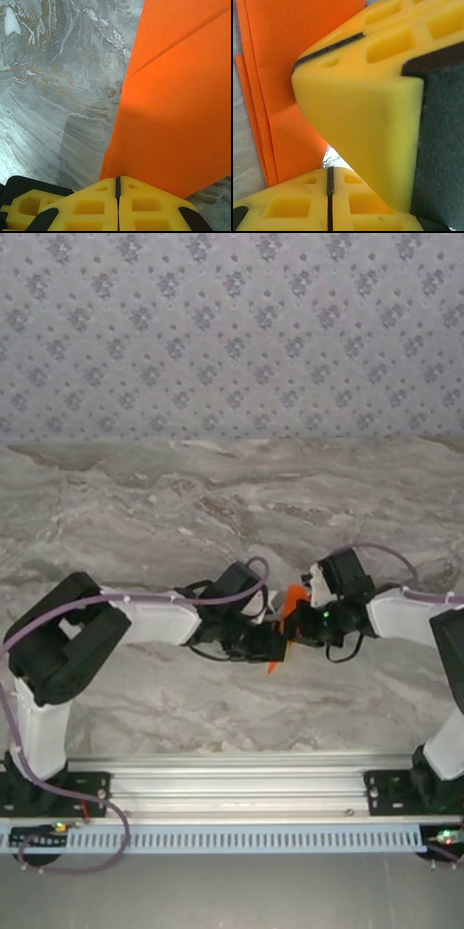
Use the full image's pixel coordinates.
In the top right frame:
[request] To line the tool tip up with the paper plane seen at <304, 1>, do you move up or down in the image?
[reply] Up
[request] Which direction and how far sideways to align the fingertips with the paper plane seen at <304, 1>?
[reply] Left: 0.7 cm
